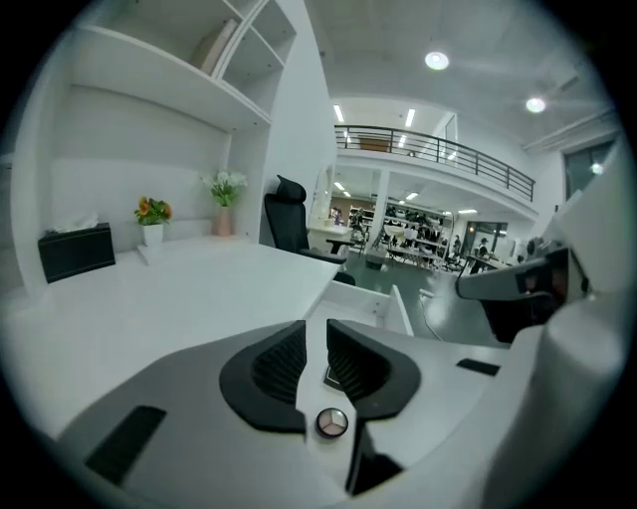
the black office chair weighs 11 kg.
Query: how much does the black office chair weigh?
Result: the black office chair weighs 11 kg.
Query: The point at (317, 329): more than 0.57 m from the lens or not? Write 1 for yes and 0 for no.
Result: 0
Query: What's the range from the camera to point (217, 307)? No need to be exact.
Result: 0.2 m.
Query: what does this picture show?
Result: it's a wide fisheye view from a gripper over a white desk with shelves, with a big two-level indoor space in the background.
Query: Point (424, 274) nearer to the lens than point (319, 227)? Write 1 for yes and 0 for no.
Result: 0
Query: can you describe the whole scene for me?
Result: a white desk with shelving above it holds a black box with tissue sticking out and two vases of flowers, and a drawer is pulled open in front of the gripper. a black office chair stands behind the desk. further back there's a large bright room with a railed upper level, ceiling lights and lots of furniture and equipment.
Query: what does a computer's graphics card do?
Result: it handles the calculations needed to draw images and video on the screen.
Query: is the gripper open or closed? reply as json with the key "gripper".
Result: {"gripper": "open"}
